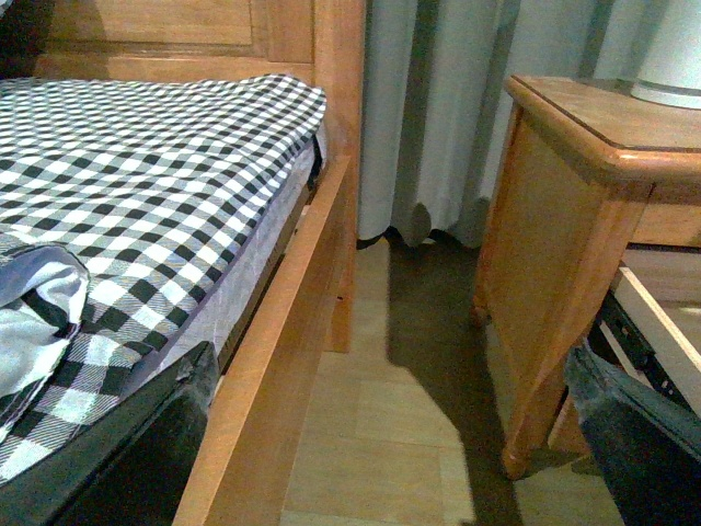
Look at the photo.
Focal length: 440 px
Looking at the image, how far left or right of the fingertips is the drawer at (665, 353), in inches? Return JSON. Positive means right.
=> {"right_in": 9.5}
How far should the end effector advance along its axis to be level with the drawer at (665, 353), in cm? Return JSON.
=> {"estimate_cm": 18.7}
